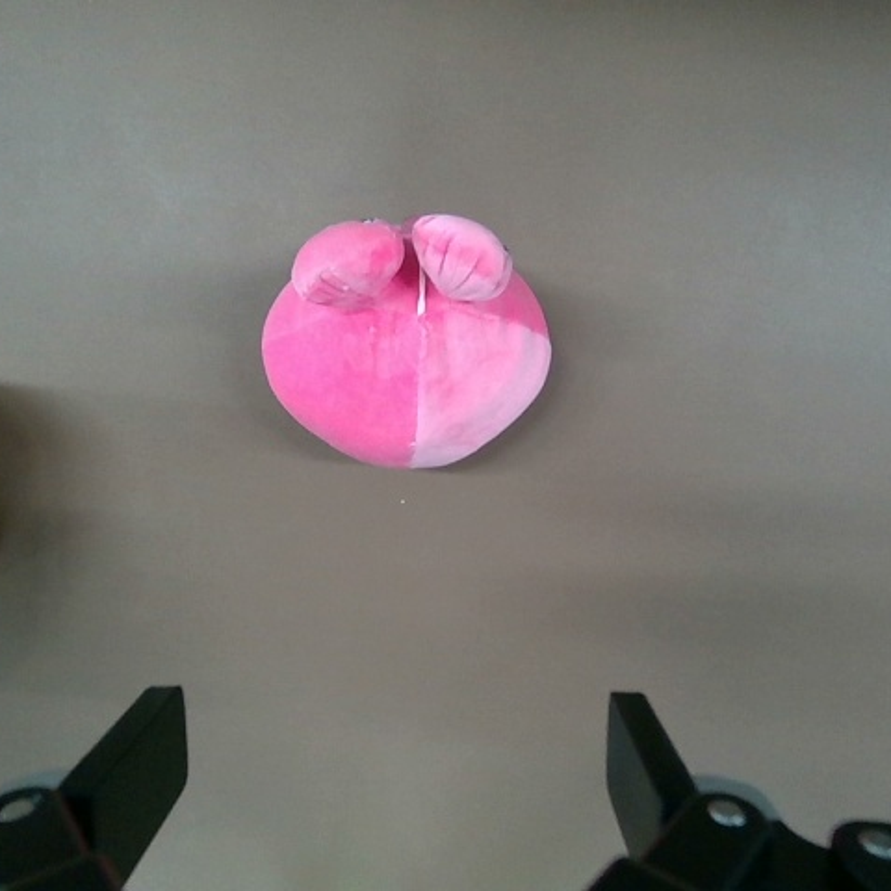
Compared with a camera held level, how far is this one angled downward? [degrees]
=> 79 degrees
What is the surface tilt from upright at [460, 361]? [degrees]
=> 62 degrees
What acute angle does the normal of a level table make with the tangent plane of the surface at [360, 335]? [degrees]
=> 66 degrees
